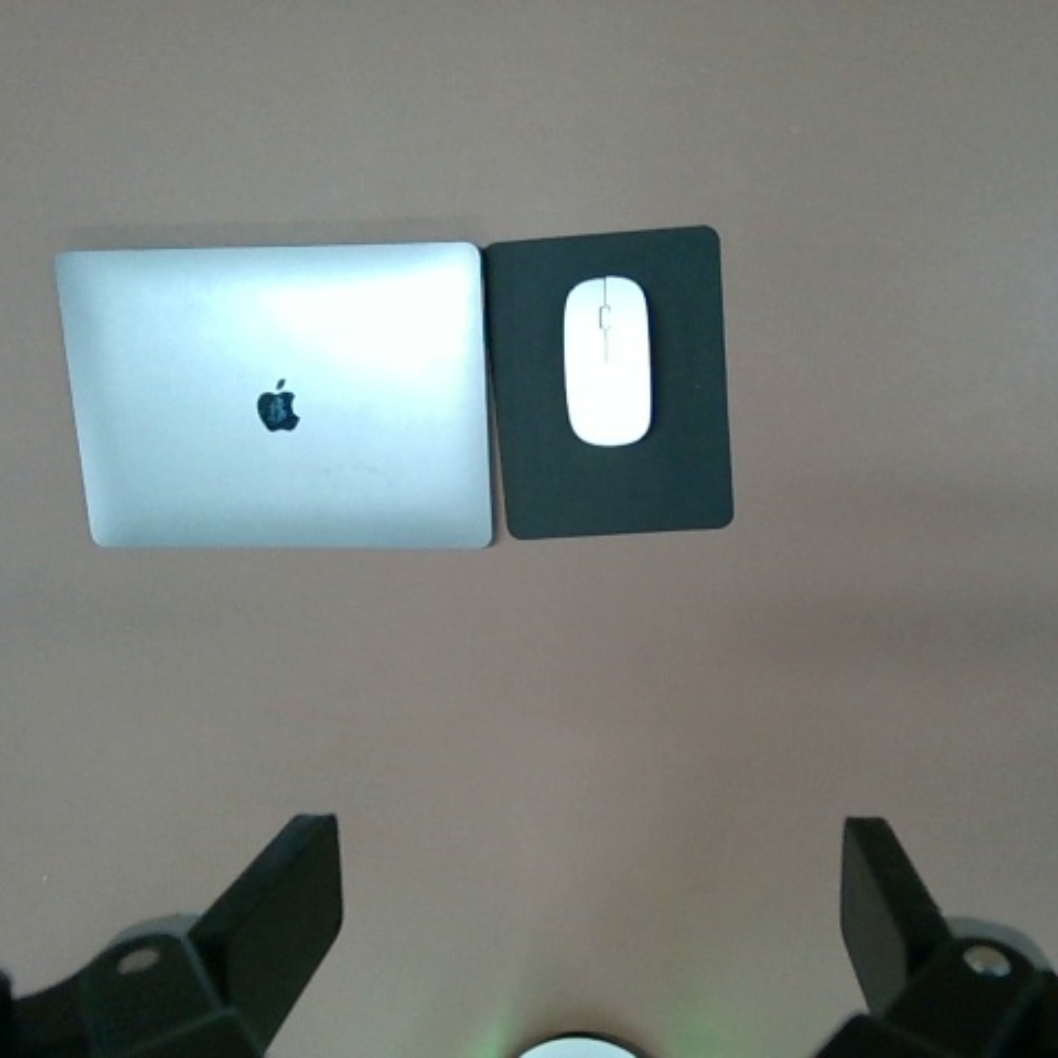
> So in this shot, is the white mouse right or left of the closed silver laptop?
right
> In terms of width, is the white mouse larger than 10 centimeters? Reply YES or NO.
NO
